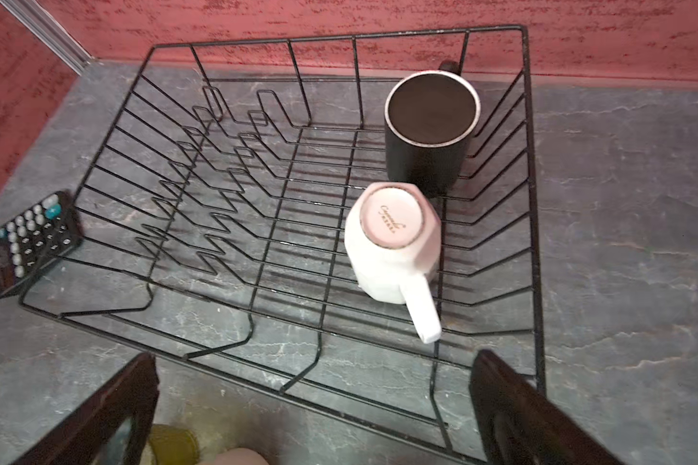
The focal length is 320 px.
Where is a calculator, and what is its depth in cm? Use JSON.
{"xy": [5, 256], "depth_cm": 47.2}
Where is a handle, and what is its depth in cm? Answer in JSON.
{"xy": [415, 286], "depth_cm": 24.4}
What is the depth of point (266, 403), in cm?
33.0
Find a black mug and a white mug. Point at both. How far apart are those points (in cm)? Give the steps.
Black mug: pixel (434, 102), depth ≈ 29.2 cm
White mug: pixel (392, 234), depth ≈ 23.3 cm
Difference across the image ≈ 11.6 cm
Depth difference = 29.2 − 23.3 = 5.9 cm
Distance = √(difference across the image² + depth difference²) = √(11.6² + 5.9²) = 13.0 cm
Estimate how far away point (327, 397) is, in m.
0.32
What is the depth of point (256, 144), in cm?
47.7
